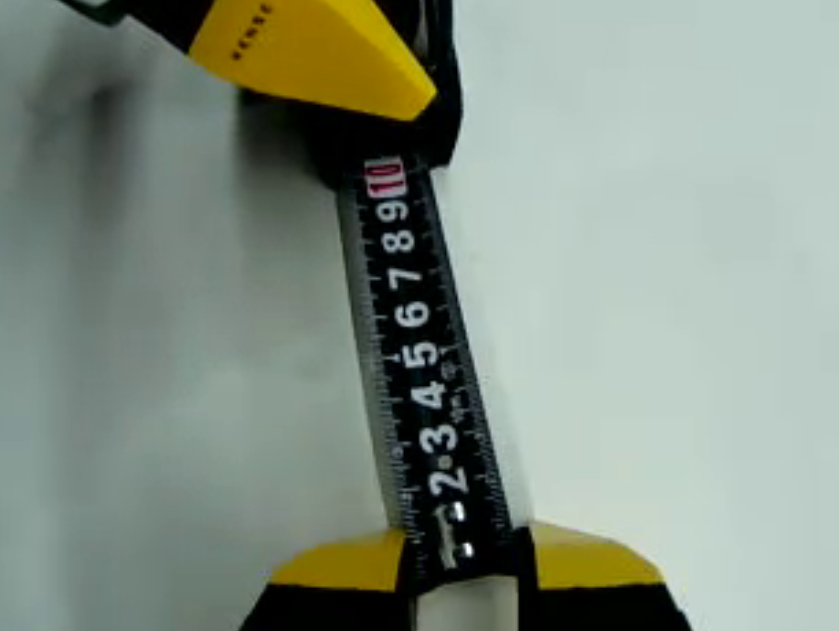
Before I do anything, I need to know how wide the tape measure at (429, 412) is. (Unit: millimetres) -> 23 millimeters, roughly.
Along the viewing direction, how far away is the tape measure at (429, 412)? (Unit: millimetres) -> The tape measure at (429, 412) sits about 115 millimeters away.
